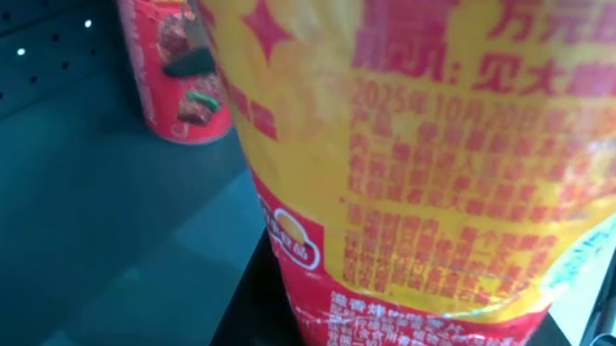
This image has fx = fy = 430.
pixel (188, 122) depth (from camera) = 30.8 centimetres
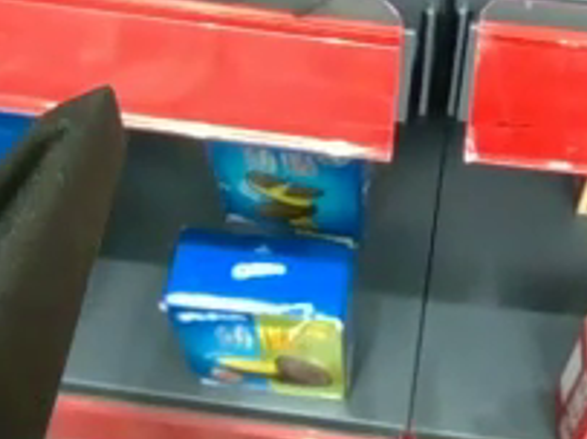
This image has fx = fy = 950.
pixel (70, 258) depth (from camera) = 11.0 centimetres
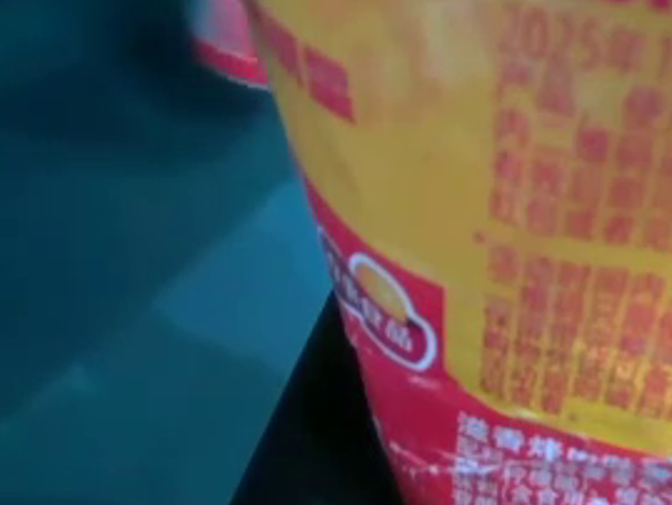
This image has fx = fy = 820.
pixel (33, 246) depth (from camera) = 28.7 centimetres
